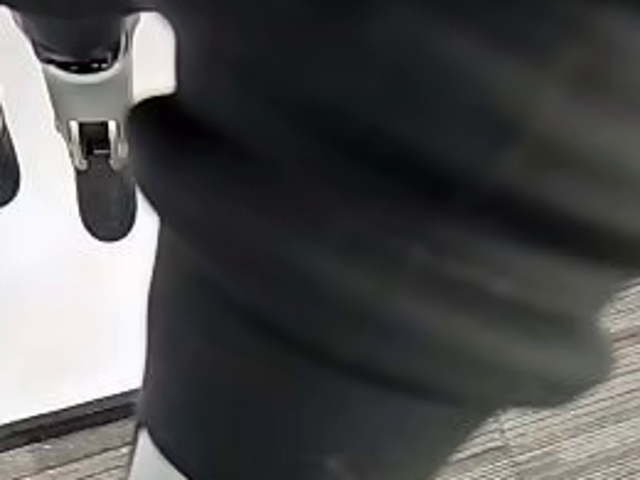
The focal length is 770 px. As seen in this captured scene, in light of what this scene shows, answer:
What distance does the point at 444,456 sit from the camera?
0.081m

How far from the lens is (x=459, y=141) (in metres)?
0.061

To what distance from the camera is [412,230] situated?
0.064 m

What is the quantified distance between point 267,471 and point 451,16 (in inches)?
1.57

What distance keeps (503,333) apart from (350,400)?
0.014 metres

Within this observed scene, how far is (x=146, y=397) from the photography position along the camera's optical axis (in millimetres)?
76

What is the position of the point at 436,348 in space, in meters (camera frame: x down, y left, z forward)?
(0.009, -0.010, 0.069)

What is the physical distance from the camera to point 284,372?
0.222ft

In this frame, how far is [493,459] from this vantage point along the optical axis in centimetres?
68.5

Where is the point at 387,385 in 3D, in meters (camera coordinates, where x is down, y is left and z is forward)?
(0.013, -0.006, 0.070)

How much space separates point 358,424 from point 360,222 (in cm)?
2.0

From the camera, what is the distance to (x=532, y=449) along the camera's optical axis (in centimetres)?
70.2

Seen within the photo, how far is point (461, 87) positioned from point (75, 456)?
0.537m

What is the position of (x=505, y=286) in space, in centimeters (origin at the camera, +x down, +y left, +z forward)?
(0.4, -1.5, 7.0)

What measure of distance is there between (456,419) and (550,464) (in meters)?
0.677

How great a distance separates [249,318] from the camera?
0.217 ft

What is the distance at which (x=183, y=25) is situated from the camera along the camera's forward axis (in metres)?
0.066
